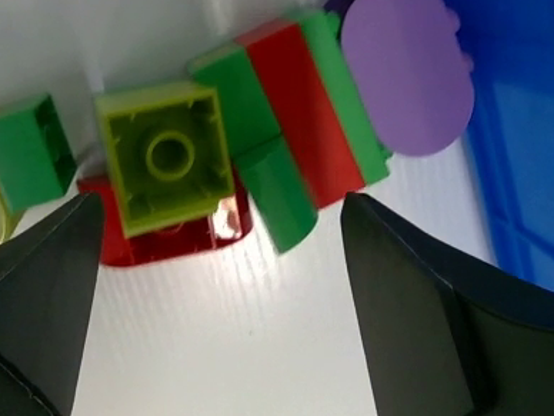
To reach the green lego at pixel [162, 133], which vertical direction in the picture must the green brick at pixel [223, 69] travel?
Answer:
down
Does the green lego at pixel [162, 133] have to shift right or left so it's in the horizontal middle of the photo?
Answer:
right
